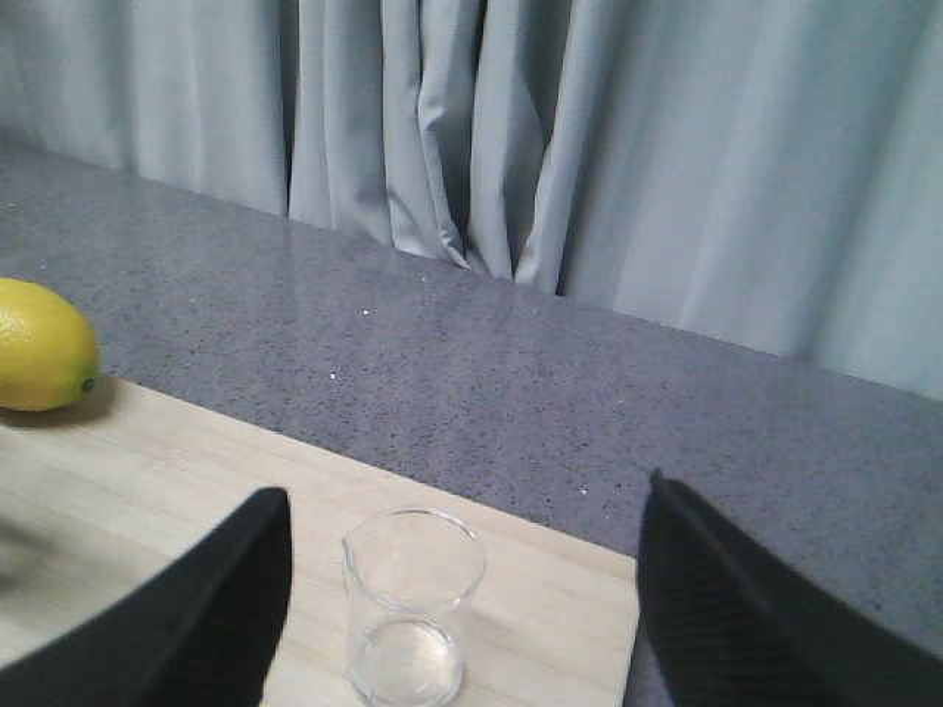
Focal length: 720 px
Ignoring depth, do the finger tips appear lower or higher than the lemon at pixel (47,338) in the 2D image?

Lower.

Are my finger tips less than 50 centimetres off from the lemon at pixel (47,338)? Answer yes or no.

Yes.

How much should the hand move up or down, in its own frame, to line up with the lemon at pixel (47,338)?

Down by 5.7 centimetres.

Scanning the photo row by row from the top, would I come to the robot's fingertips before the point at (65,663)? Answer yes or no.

Yes.

